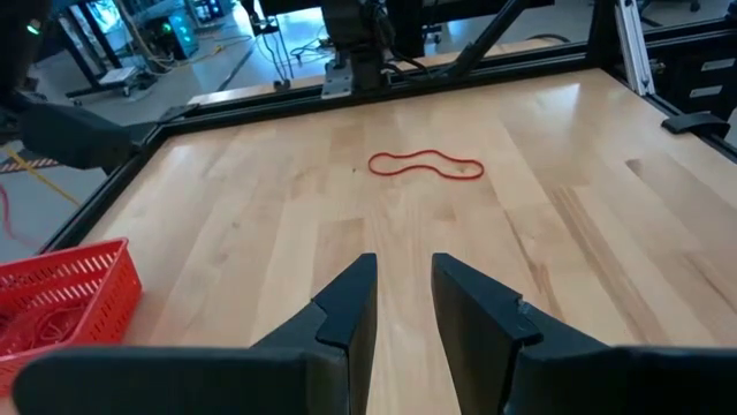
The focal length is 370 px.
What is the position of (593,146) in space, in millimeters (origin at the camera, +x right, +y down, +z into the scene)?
(253, -73, 422)

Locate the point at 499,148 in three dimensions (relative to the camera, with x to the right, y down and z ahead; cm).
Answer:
(15.5, -7.7, 45.2)

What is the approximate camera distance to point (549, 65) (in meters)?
0.578

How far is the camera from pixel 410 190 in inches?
16.41

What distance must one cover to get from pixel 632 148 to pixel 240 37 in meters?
5.068

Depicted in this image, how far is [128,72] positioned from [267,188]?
4367 millimetres

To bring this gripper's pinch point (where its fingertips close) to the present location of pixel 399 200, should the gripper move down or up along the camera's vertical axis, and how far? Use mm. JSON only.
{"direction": "up", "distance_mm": 31}

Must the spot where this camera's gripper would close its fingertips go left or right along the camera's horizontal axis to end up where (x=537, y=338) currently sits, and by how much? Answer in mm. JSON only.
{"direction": "right", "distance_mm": 17}

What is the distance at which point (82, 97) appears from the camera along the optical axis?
3.808m

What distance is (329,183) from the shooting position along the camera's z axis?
17.84 inches

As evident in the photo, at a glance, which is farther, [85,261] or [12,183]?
[12,183]

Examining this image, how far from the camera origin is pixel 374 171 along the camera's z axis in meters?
0.456

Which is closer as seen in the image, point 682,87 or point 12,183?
point 682,87

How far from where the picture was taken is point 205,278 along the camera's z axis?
363mm

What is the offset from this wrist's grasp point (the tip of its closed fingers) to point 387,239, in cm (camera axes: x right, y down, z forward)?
(0.5, 0.8, 25.4)

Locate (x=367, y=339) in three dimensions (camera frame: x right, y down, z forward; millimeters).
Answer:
(-1, 27, 80)

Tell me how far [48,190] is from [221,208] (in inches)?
110.98

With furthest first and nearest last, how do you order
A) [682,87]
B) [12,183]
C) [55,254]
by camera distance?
[12,183]
[682,87]
[55,254]

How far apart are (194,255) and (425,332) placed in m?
0.259

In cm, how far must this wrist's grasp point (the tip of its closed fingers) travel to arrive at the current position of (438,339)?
18.5

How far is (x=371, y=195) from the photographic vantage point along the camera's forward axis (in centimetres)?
42.1

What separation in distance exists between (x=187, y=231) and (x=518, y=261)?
1.167ft

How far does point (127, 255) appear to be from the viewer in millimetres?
340

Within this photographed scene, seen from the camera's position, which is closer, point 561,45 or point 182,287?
point 182,287

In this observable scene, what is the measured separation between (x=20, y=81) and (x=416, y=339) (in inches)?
12.30

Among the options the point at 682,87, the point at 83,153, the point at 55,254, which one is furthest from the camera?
the point at 682,87

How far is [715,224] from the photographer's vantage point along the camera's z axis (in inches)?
12.27
